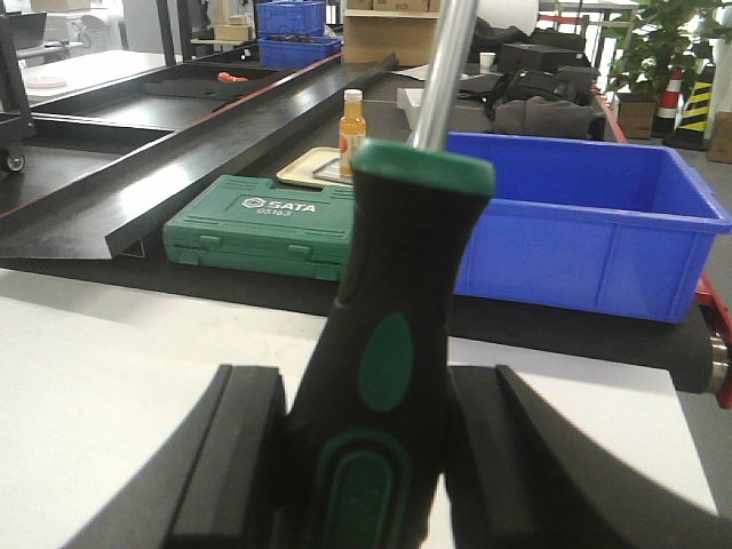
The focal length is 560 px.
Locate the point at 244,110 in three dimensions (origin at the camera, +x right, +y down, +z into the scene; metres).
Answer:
(-0.392, -0.478, 1.855)

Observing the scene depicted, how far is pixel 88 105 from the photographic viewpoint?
2340 mm

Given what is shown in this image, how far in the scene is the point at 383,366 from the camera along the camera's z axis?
0.312 ft

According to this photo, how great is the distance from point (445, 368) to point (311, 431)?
0.026m

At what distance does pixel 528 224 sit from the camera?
80.4 cm

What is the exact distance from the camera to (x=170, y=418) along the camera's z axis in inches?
28.14

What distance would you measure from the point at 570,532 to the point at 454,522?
0.028 meters

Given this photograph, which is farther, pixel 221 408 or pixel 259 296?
pixel 259 296

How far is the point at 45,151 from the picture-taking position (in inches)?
72.18

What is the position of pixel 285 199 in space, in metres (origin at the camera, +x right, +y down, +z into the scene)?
(-0.147, -0.106, 1.051)

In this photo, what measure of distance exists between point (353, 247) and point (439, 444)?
38 mm

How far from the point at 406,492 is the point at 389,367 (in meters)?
0.023

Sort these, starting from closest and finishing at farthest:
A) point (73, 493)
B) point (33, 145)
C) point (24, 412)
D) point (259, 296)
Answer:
point (73, 493) → point (24, 412) → point (259, 296) → point (33, 145)

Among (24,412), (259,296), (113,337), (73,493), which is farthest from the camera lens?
(259,296)

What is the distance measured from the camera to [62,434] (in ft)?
2.267

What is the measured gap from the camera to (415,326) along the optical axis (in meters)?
0.096

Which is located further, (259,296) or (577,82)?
(577,82)

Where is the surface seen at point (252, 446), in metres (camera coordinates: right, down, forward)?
(-0.017, 0.028, 0.084)

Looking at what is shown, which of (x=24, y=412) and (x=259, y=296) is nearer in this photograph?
(x=24, y=412)

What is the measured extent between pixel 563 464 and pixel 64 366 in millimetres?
862

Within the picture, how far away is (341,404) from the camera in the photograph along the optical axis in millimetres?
96

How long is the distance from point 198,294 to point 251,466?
925mm

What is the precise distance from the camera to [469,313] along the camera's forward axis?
0.880 meters
